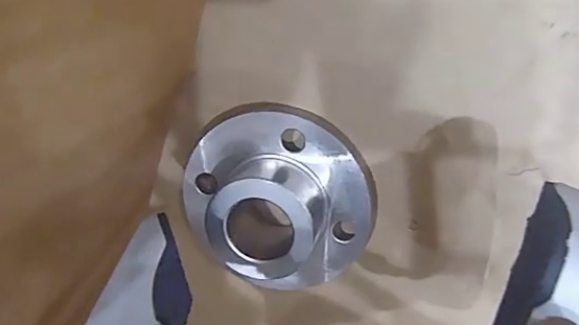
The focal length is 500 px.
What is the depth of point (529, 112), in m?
0.13
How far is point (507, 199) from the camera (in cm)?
14.3
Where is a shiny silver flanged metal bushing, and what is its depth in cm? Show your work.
Pixel: (276, 188)
Opposite edges: (190, 155), (368, 238)
Apparent size = √((368 - 190)² + (238 - 155)²) = 196 px
Physical size ≈ 5.6 cm
Depth = focal length · physical size / apparent size = 500 · 5.6 / 196 = 14.3 cm
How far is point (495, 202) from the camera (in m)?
0.14
